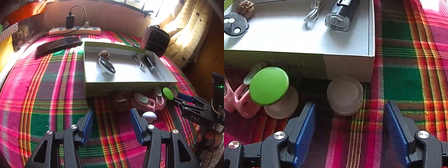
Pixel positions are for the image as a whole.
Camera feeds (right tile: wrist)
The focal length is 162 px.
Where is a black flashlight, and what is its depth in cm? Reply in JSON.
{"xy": [341, 10], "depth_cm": 17.2}
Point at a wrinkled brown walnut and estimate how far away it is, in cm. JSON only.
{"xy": [246, 7], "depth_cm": 19.2}
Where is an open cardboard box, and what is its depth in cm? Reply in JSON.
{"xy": [345, 68], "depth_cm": 12.4}
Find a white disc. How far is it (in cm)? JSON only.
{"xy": [284, 106], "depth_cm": 11.8}
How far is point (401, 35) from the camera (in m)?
0.178
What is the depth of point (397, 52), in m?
0.162
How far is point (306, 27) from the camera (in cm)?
18.7
